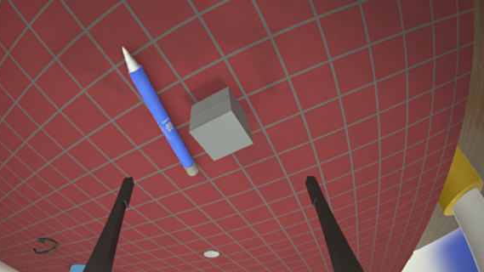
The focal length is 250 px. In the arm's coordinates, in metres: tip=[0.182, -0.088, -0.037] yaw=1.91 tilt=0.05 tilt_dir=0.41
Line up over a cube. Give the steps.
Cube: pixel (220, 124)
Going straight down, the gripper lands at: (218, 138)
Error right in the image ≈ 0.000 m
Error up in the image ≈ 0.010 m
Image right, in the arm's axes = (cos(yaw), sin(yaw)) = (cos(1.91), sin(1.91)) = (-0.333, 0.943)
Image up, in the arm's axes = (-sin(yaw), cos(yaw)) = (-0.943, -0.333)
Move = error right × image right + error up × image up = 0.000 × (-0.333, 0.943) + 0.010 × (-0.943, -0.333) = (-0.009, -0.003) m
New position = tip + move = (0.182, -0.088) + (-0.009, -0.003) = (0.173, -0.091) m
Length of the move = √((-0.009)² + (-0.003)²) = 0.009 m
Lined up to begin with (within 0.02 m)? 0.009 < 0.02, so yes
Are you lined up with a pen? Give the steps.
Pen: pixel (159, 113)
Going straight down, the gripper lands at: (218, 138)
Error right in the image ≈ -0.040 m
Error up in the image ≈ 0.004 m
Image right, in the arm's axes = (cos(yaw), sin(yaw)) = (cos(1.91), sin(1.91)) = (-0.333, 0.943)
Image up, in the arm's axes = (-sin(yaw), cos(yaw)) = (-0.943, -0.333)
Move = error right × image right + error up × image up = -0.040 × (-0.333, 0.943) + 0.004 × (-0.943, -0.333) = (0.010, -0.039) m
New position = tip + move = (0.182, -0.088) + (0.010, -0.039) = (0.192, -0.127) m
Length of the move = √(0.010² + (-0.039)²) = 0.040 m
Lined up (within 0.02 m)? 0.040 ≥ 0.02, so no
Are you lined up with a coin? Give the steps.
Coin: pixel (211, 253)
Going straight down, the gripper lands at: (218, 138)
Error right in the image ≈ -0.003 m
Error up in the image ≈ -0.235 m
Image right, in the arm's axes = (cos(yaw), sin(yaw)) = (cos(1.91), sin(1.91)) = (-0.333, 0.943)
Image up, in the arm's axes = (-sin(yaw), cos(yaw)) = (-0.943, -0.333)
Move = error right × image right + error up × image up = -0.003 × (-0.333, 0.943) + (-0.235) × (-0.943, -0.333) = (0.223, 0.075) m
New position = tip + move = (0.182, -0.088) + (0.223, 0.075) = (0.405, -0.013) m
Length of the move = √(0.223² + 0.075²) = 0.235 m
Lined up (within 0.02 m)? 0.235 ≥ 0.02, so no
